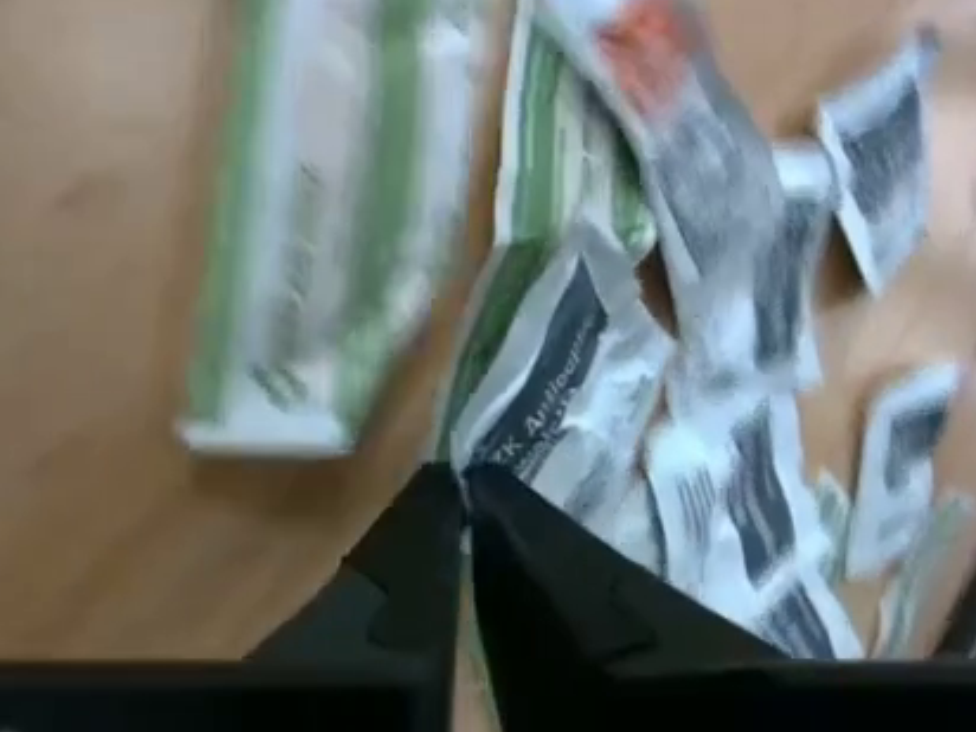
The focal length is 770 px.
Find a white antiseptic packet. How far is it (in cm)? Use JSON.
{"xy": [910, 408], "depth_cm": 21.3}
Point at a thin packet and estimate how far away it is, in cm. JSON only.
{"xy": [617, 10], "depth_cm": 11.3}
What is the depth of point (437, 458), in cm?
10.8
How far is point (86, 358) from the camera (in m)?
0.08
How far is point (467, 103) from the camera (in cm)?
9.9
